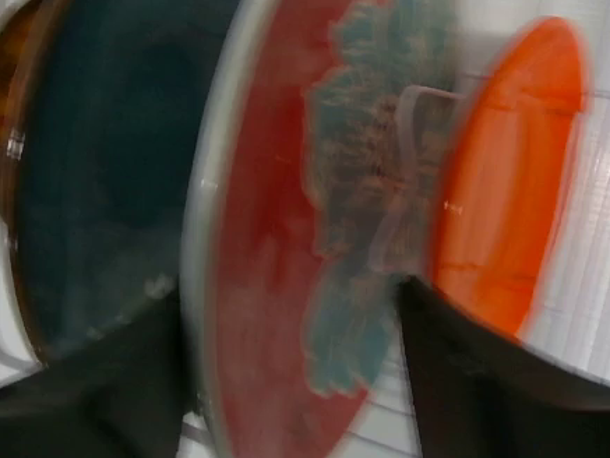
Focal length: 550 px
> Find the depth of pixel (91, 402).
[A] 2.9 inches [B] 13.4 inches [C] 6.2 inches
A
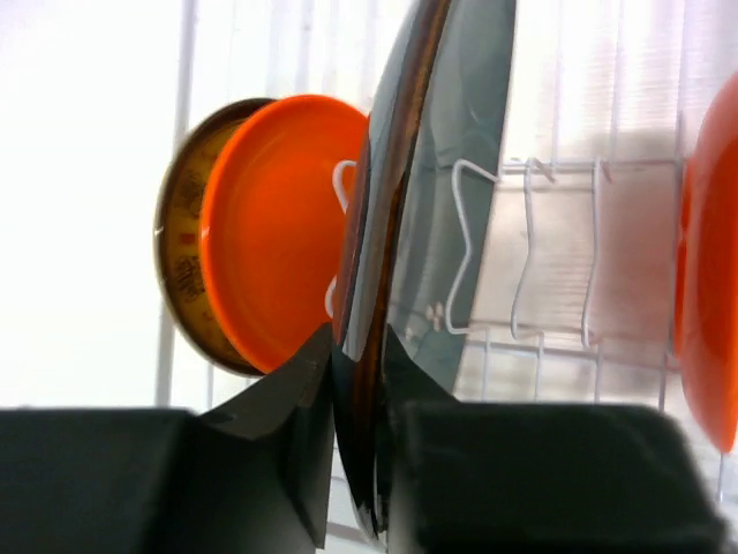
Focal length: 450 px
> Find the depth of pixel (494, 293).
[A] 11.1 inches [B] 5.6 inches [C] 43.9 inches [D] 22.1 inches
A
